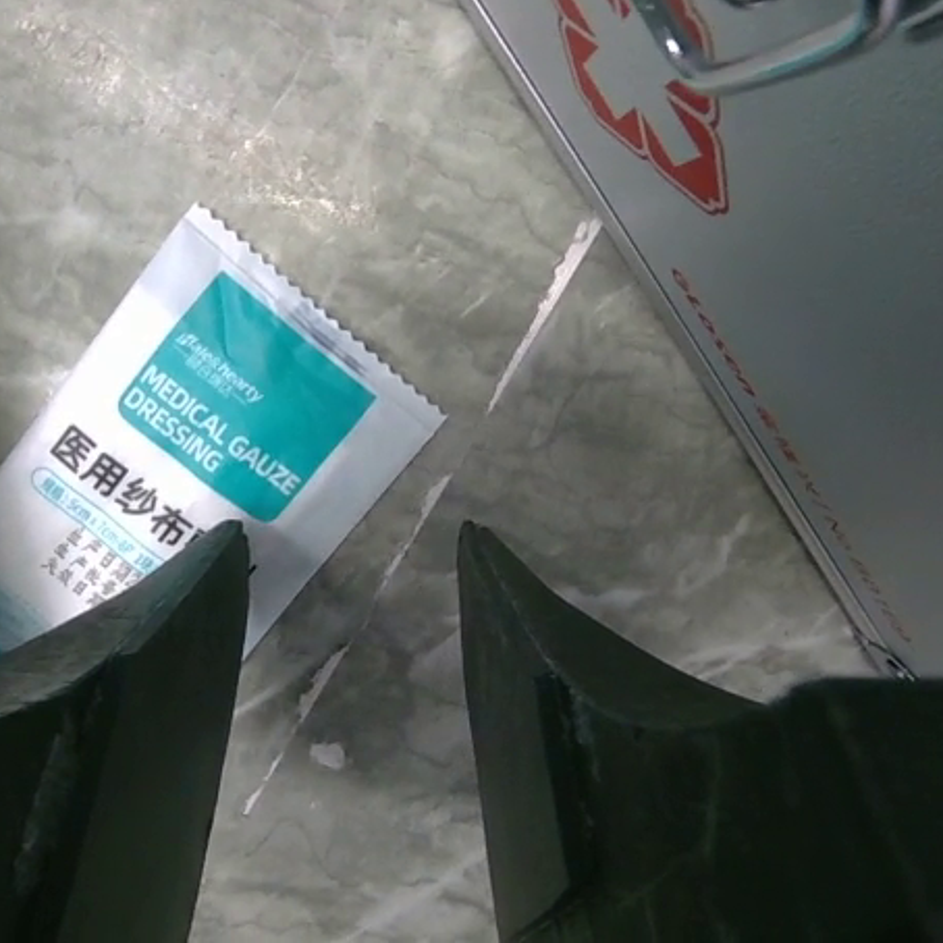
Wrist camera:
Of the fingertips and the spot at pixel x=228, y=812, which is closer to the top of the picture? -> the fingertips
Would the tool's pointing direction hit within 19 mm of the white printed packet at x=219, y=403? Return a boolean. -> false
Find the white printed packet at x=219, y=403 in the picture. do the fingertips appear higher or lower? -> lower
